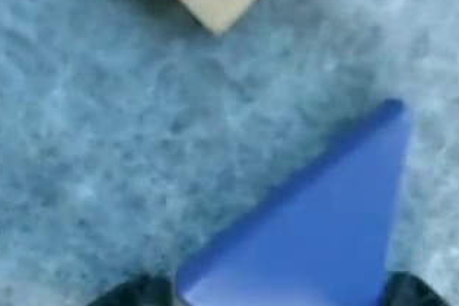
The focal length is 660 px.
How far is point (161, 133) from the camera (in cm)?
10.8
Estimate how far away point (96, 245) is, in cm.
11.4
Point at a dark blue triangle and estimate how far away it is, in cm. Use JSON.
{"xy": [309, 255], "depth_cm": 10.5}
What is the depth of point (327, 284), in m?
0.107
